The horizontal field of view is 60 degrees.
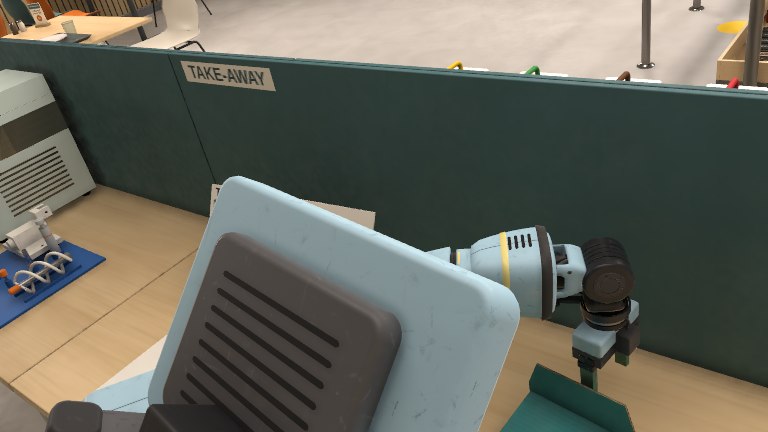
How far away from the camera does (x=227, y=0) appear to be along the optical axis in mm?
7980

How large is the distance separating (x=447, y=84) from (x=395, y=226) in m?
0.374

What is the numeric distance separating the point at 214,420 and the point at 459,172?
0.793m

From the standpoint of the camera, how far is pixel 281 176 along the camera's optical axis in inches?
60.28

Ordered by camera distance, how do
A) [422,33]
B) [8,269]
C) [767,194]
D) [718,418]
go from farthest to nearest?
[422,33] → [8,269] → [718,418] → [767,194]

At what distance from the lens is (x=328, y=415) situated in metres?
0.421

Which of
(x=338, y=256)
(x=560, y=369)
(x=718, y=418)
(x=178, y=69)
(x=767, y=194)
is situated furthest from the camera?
(x=178, y=69)

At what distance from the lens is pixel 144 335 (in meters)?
1.454

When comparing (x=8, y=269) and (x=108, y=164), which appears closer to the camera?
(x=8, y=269)

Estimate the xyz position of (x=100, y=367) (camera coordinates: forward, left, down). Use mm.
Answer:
(1390, 591, 316)

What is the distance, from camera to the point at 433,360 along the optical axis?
1.327 ft

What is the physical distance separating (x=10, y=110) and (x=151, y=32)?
5.867 m

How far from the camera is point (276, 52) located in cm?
573.1

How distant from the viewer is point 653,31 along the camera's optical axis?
4449 mm

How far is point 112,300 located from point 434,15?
472.0 centimetres

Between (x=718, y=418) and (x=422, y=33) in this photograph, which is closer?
(x=718, y=418)

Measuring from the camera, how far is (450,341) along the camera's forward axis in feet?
1.311

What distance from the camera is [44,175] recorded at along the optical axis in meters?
2.006

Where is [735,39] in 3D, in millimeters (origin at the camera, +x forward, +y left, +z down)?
(2621, -1382, -694)

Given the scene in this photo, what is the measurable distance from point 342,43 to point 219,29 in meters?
1.884

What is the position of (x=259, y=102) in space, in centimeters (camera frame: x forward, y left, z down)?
(143.4, 26.8, -24.4)

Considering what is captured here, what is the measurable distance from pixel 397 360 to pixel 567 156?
2.272ft

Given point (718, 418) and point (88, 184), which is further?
point (88, 184)
